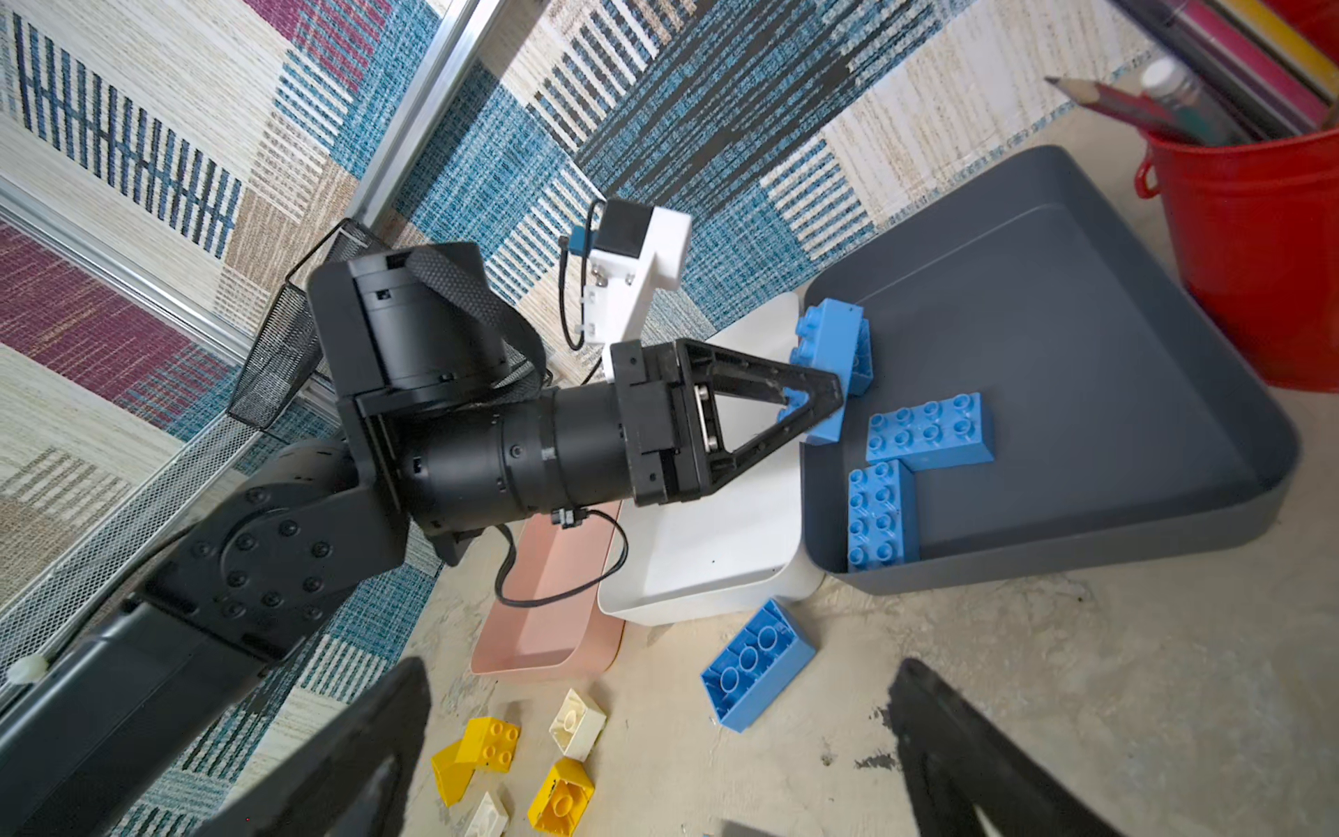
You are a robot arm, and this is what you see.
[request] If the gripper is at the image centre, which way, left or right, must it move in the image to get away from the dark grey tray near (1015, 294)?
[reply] left
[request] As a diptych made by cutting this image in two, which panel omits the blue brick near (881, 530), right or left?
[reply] left
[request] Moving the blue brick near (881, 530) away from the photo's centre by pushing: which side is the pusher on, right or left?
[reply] left
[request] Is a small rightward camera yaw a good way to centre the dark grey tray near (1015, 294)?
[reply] yes
